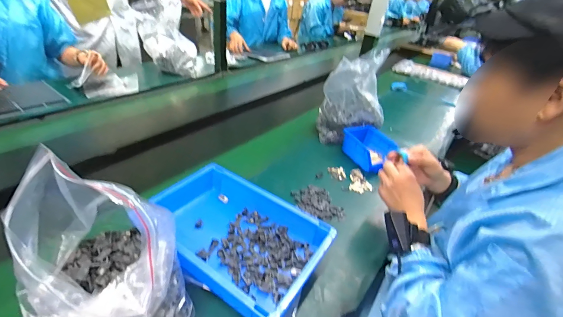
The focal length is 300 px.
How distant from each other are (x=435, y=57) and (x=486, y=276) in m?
2.203

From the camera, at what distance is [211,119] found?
1.009 m

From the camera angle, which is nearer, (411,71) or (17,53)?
(17,53)

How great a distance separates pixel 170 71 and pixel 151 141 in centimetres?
63.8

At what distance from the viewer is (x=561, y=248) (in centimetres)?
32.8

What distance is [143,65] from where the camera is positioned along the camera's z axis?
186.5 centimetres

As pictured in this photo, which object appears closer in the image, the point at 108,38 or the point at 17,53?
the point at 17,53

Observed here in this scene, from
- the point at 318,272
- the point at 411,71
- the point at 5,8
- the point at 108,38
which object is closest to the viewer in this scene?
the point at 318,272

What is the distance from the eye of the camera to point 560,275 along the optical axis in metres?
0.327

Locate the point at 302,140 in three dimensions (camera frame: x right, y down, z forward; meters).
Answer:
(0.066, -0.056, 0.942)

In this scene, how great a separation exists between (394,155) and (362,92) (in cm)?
39.9

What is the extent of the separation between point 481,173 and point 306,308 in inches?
16.02

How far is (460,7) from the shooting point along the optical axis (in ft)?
1.397

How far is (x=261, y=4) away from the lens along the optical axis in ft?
6.894

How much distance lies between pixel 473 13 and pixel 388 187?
0.308m

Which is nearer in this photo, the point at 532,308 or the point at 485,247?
the point at 532,308

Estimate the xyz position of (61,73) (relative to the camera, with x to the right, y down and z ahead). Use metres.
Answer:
(-0.954, -0.368, 1.280)

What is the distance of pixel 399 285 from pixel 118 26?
1865mm

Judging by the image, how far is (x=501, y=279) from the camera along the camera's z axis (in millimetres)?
362

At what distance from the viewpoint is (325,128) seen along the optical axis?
953 millimetres

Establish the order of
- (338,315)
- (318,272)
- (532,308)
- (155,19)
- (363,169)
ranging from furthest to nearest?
(155,19) → (363,169) → (318,272) → (338,315) → (532,308)

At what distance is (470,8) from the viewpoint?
0.422m

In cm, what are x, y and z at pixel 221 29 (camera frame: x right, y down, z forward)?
(-27.2, -58.9, 134.9)
